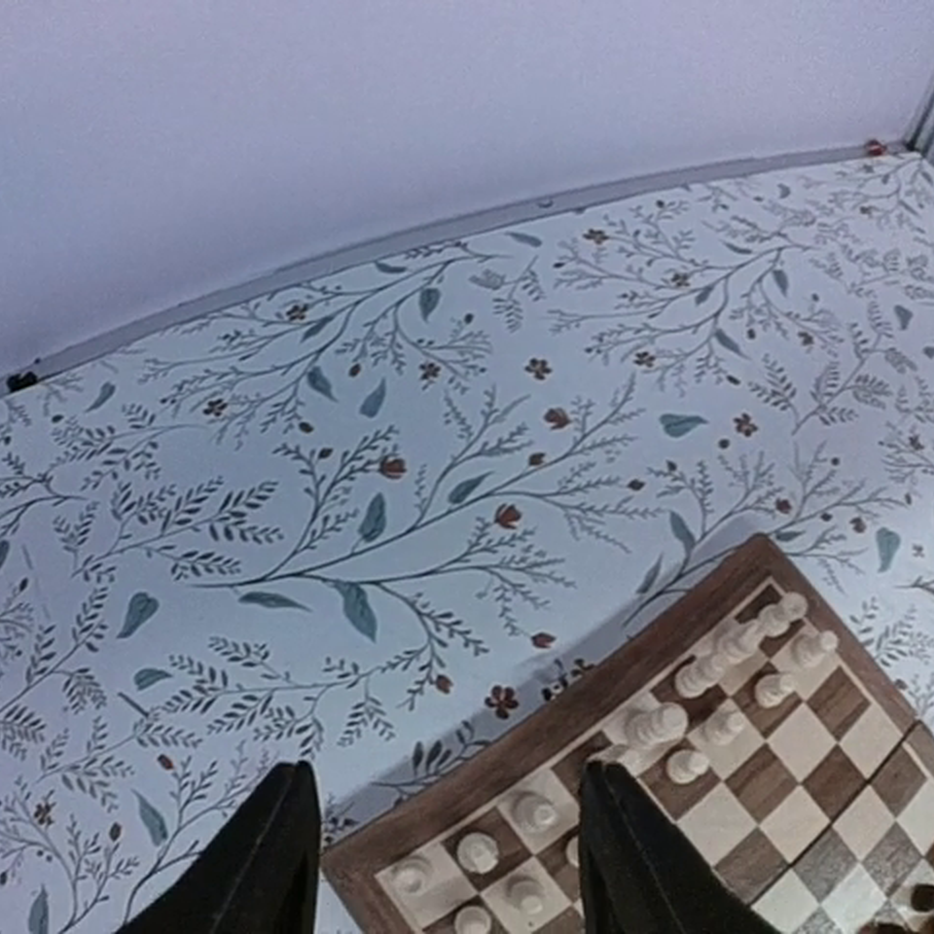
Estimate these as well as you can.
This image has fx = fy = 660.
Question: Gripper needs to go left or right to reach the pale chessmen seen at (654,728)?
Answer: right

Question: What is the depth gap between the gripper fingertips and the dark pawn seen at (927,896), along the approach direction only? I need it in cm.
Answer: 4.7

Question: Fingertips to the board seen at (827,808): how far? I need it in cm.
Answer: 28.0

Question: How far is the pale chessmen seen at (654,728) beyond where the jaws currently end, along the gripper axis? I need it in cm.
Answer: 12.5

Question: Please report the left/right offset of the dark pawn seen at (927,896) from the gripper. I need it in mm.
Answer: right: 247

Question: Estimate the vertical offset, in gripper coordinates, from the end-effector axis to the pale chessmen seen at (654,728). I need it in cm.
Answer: down: 13.3

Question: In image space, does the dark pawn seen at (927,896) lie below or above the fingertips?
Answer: below

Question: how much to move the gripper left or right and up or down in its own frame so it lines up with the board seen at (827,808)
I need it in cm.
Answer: right: 18.8 and down: 18.2

